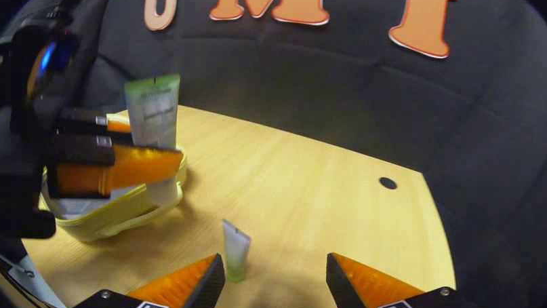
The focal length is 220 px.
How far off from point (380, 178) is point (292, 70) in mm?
375

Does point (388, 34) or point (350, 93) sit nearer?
point (388, 34)

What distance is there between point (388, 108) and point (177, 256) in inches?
21.79

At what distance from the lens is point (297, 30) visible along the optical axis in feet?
1.486

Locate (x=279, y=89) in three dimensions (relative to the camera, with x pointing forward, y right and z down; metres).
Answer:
(0.574, 0.017, -0.200)

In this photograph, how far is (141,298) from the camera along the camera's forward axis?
0.230 ft

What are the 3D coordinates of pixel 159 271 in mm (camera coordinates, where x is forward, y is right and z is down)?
(209, -145, 165)

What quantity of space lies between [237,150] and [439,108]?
1.708ft

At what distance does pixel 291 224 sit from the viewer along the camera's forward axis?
0.322 m

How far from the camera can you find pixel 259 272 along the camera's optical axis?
0.235 m

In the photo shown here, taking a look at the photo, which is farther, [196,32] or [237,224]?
[196,32]

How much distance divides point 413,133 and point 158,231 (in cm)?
60.3

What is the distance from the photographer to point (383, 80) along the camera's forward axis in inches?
17.45

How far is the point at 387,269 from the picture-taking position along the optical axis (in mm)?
244

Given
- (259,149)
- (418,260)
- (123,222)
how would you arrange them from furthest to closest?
(259,149)
(418,260)
(123,222)

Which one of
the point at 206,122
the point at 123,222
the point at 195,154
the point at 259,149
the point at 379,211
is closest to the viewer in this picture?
the point at 123,222

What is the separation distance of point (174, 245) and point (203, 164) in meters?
0.226

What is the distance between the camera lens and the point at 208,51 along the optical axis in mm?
581

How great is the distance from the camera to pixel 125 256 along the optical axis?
21.3 centimetres

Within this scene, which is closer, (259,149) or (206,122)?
(259,149)

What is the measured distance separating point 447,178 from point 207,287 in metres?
0.667

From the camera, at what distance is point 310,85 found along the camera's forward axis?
1.739 ft

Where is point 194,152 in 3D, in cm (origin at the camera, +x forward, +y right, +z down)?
(48.5, -18.5, -0.6)
